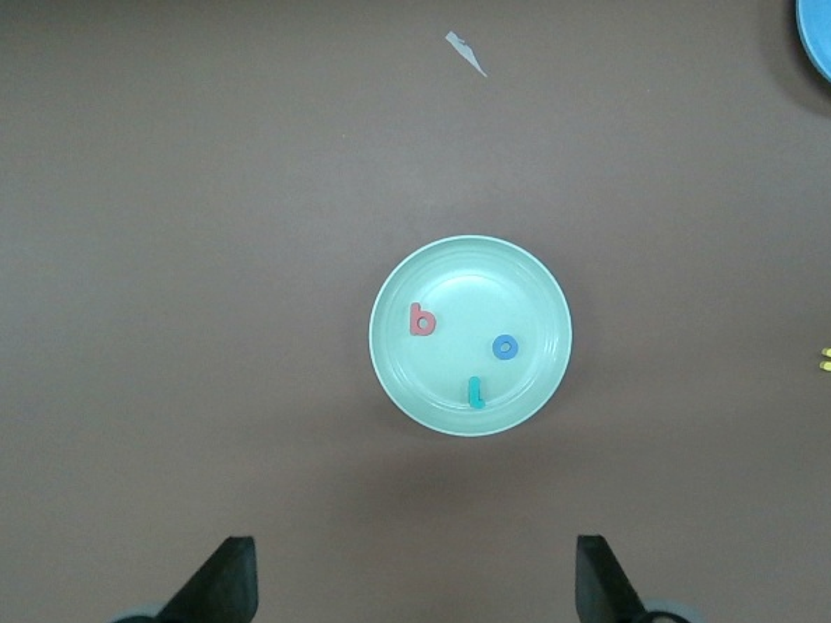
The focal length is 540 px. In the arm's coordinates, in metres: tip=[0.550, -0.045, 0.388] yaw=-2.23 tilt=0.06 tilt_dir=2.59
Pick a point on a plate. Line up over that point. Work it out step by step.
Plate: at (470, 322)
Spot straight below the gripper: (439, 347)
Offset right in the image ≈ 0.031 m
Offset up in the image ≈ 0.024 m
Image right, in the arm's axes = (cos(yaw), sin(yaw)) = (cos(-2.23), sin(-2.23)) = (-0.612, -0.790)
Image up, in the arm's axes = (-sin(yaw), cos(yaw)) = (0.790, -0.612)
Move = offset right × image right + offset up × image up = 0.031 × (-0.612, -0.790) + 0.024 × (0.790, -0.612) = (0.000, -0.039) m
Goal = tip + move = (0.550, -0.045) + (0.000, -0.039) = (0.550, -0.084) m
Distance to move = √(0.000² + (-0.039)²) = 0.039 m
Lined up before the move (within 0.02 m)? 0.039 ≥ 0.02, so no
